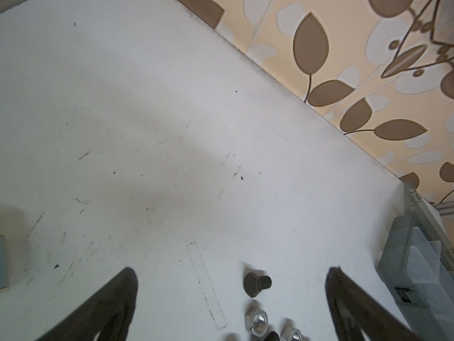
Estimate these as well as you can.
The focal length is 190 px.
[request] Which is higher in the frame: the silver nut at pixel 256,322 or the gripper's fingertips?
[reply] In the frame, the gripper's fingertips appear higher than the silver nut at pixel 256,322.
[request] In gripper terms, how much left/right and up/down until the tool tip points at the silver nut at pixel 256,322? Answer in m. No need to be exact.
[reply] Move 0.03 meters right and 0.15 meters down to align with the silver nut at pixel 256,322.
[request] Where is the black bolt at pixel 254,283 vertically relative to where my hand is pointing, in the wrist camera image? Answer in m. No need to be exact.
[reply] It's 0.12 meters down.
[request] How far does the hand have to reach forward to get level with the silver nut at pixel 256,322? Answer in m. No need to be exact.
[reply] Around 0.06 meters to go.
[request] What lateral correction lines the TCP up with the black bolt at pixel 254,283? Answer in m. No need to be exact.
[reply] 0.03 meters right to line up with the black bolt at pixel 254,283.
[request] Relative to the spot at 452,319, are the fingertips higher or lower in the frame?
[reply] In the frame, the fingertips appear higher than the spot at 452,319.
